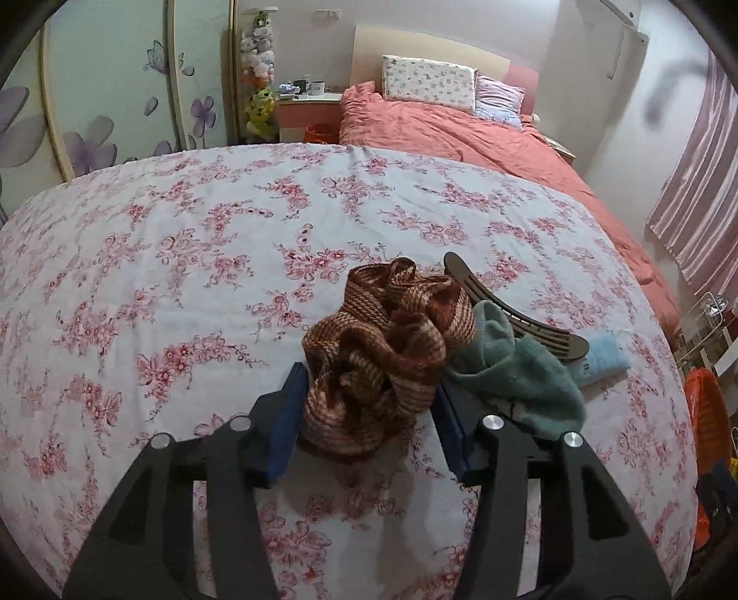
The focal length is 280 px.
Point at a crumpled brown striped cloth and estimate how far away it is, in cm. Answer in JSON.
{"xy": [383, 356], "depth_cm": 9.4}
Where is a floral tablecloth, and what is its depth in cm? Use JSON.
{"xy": [185, 259], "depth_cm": 16.4}
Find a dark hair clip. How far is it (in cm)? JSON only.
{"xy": [574, 348], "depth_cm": 12.5}
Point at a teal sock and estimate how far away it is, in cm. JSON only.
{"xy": [517, 369], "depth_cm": 10.8}
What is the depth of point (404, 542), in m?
0.086
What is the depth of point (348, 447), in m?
0.098
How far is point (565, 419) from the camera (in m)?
0.094
